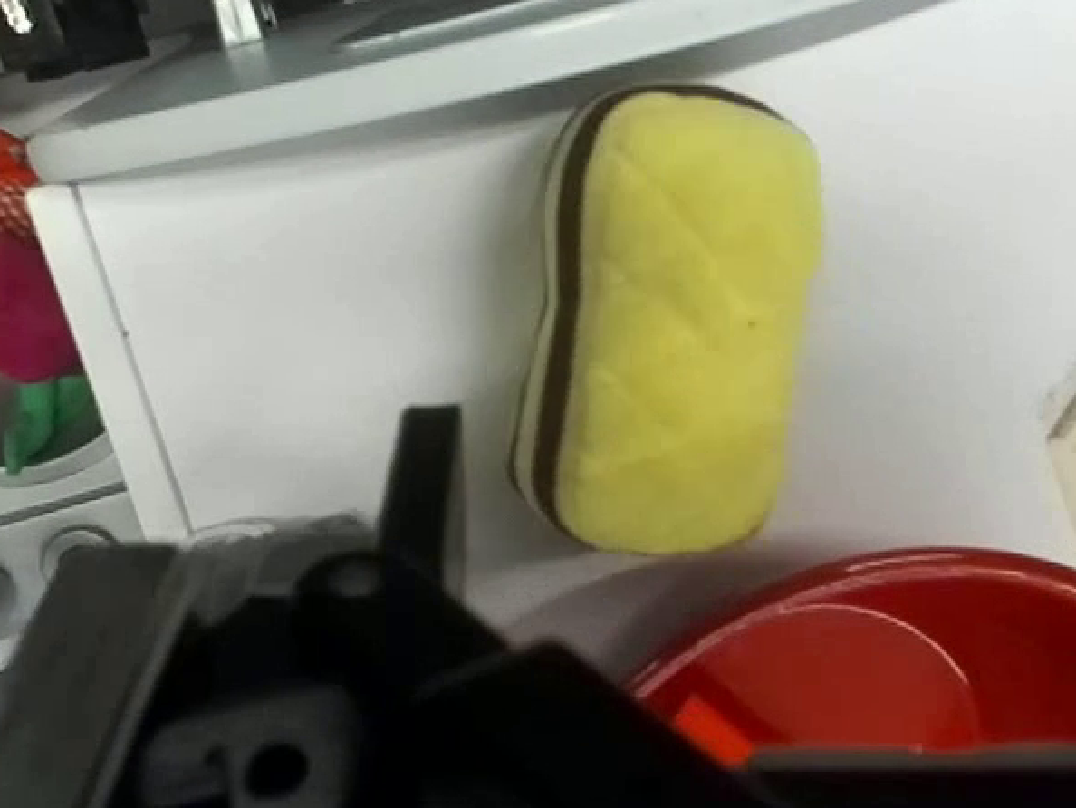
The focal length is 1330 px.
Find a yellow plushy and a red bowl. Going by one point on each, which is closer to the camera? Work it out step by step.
Yellow plushy: pixel (683, 171), depth ≈ 23.1 cm
Red bowl: pixel (933, 651), depth ≈ 30.3 cm
Comparison: 23.1 < 30.3
Closer: yellow plushy
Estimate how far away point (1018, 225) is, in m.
0.289
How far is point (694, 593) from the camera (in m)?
0.300
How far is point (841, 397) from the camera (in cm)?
29.5
